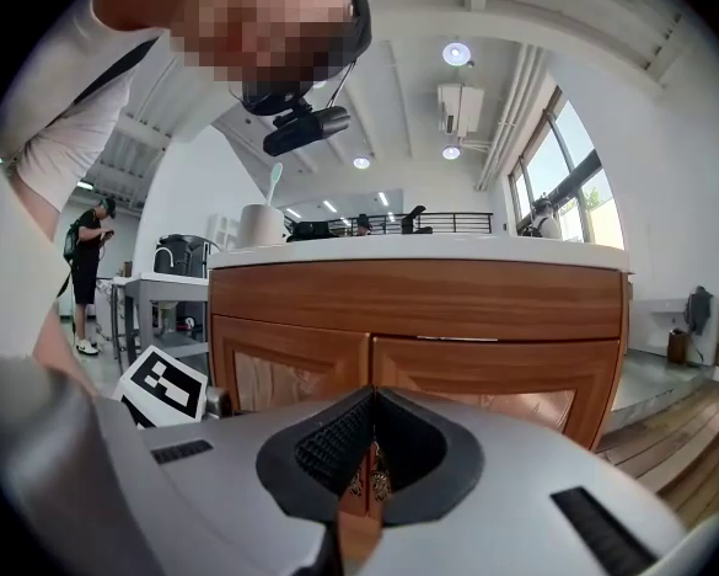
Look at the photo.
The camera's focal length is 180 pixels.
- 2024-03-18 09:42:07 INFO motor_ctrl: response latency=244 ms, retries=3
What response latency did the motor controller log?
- The logged response latency was 244 ms.
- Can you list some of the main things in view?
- Wooden cabinet, cup, toothbrush, gripper, people, windows, ceiling lights
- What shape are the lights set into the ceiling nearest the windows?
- Round
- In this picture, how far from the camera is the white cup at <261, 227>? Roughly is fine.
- About 316 millimeters from the camera.
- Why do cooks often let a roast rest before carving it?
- Resting helps the meat hold on to its juices when it is sliced.
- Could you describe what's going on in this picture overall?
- A gripper with dark, textured fingers is in front of a wooden cabinet with a pale top in a bright, white-walled room. Someone wearing head-mounted gear leans in from the upper left, and another person in dark clothes stands further back. Tall windows let in daylight on the right.
